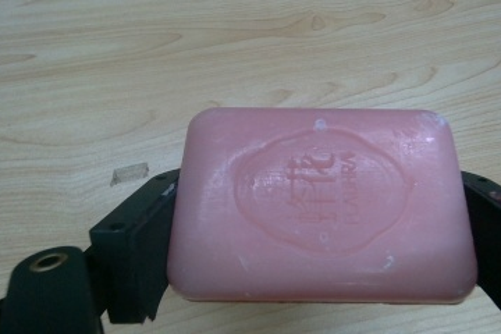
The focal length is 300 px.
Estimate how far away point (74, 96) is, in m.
0.198
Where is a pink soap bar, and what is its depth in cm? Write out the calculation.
Position in the image: (320, 213)
Edges: (178, 204), (466, 207)
Size in the image = √((466 - 178)² + (207 - 204)²) = 288 px
Actual size ≈ 7.4 cm
Depth = focal length × actual size / size in the image = 300 × 7.4 / 288 = 7.7 cm
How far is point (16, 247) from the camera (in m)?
0.164
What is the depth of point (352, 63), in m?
0.229
